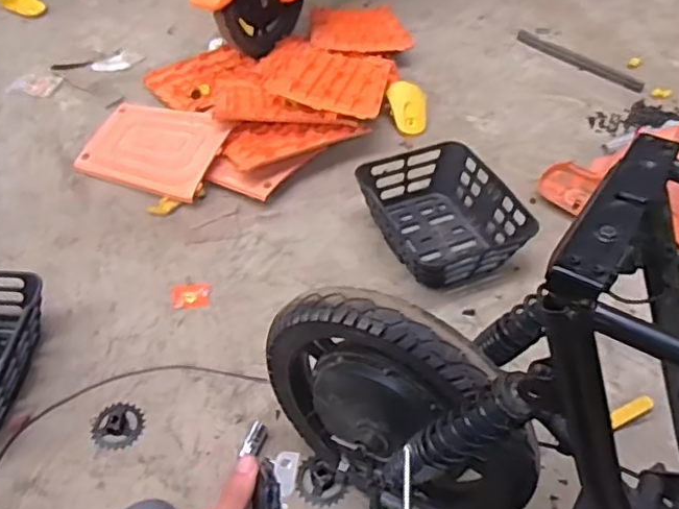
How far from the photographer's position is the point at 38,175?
1.440 meters

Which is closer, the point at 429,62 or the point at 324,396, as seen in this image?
the point at 324,396

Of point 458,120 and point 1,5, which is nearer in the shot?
point 458,120

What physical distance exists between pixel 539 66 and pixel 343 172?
2.655 feet

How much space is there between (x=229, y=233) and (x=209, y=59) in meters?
0.670

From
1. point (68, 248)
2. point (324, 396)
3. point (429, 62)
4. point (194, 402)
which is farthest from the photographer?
point (429, 62)

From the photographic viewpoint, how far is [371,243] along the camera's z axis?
4.342ft

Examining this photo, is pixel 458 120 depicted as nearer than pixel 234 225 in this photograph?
No

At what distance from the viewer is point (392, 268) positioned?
1263 mm

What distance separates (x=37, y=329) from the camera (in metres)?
1.079

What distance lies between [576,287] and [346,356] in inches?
15.74

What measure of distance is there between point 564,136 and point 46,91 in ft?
4.436

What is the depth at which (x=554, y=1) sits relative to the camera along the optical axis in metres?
2.186

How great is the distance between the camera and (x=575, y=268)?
16.16 inches

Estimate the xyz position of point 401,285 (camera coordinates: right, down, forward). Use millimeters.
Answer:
(118, 65, 1213)

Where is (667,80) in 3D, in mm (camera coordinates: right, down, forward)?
(891, -463, 1778)

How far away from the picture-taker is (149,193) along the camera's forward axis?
139.8cm

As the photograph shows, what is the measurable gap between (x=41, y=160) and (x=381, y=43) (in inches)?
37.80

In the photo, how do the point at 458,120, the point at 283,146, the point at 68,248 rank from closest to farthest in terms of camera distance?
the point at 68,248 < the point at 283,146 < the point at 458,120

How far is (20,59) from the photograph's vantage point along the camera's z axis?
1.764 metres

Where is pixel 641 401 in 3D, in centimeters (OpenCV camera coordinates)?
(50.3, 24.8, 102.9)

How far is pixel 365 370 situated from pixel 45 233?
89.7cm

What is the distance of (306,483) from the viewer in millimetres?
946
